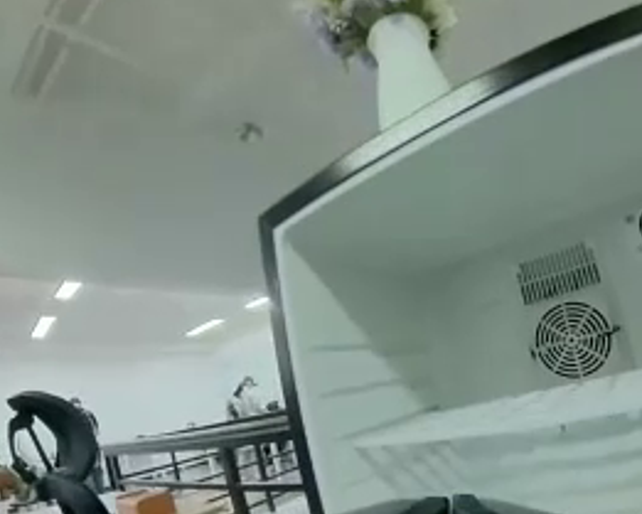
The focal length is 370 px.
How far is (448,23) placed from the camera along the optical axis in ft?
1.353

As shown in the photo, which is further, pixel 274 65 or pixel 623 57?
pixel 274 65

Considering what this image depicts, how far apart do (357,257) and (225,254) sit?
289.0 centimetres

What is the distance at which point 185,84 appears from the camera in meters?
2.757

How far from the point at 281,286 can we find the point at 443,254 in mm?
183

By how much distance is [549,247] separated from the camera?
1.108ft

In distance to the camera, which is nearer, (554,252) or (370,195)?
(370,195)

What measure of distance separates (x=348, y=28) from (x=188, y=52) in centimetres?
252.7

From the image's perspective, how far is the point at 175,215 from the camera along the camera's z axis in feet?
9.698

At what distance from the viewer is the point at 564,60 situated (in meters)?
0.171

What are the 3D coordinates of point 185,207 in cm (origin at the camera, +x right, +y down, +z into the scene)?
(-104.5, -38.3, 301.6)

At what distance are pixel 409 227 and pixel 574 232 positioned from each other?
0.571ft

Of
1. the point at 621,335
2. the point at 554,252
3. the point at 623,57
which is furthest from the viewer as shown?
the point at 554,252

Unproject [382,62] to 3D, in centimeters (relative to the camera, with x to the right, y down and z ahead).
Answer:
(6.0, -22.8, 42.1)

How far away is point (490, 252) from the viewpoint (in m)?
0.386

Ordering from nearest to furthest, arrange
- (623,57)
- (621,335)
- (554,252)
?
(623,57) → (621,335) → (554,252)

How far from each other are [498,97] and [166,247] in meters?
2.944

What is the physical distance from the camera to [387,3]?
1.315ft

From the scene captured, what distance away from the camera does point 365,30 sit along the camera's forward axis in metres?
0.437

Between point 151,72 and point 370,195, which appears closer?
point 370,195

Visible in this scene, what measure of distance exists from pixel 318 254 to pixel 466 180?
0.146 metres

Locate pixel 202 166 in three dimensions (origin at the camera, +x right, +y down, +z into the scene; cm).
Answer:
(-95.3, -72.4, 312.4)

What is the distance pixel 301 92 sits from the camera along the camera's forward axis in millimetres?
2929
